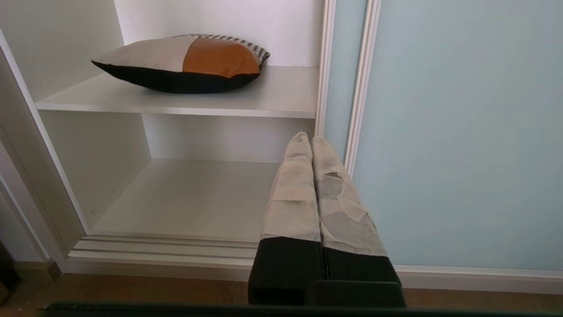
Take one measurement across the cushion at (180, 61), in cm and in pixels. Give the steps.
Real span ≈ 15.6 cm
Edges: (180, 35), (180, 93)
Span in the image = 93 − 35 = 58 px
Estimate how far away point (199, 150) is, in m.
1.215
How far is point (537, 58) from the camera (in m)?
0.537
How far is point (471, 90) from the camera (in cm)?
57.0
